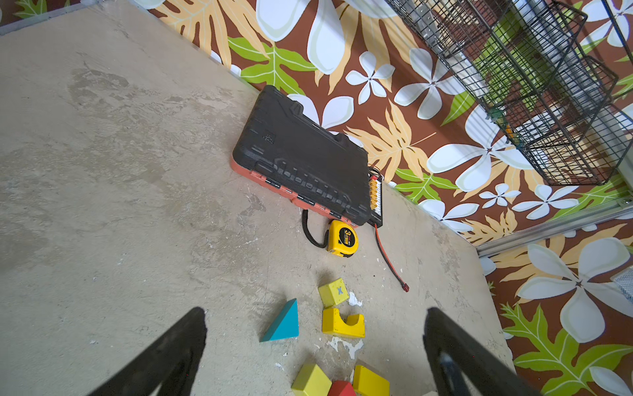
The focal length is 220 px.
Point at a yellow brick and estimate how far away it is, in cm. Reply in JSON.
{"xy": [370, 384], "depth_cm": 31.1}
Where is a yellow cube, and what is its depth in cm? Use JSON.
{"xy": [313, 384], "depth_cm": 25.5}
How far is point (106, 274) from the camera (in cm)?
22.2
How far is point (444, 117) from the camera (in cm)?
50.7
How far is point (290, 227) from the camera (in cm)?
37.3
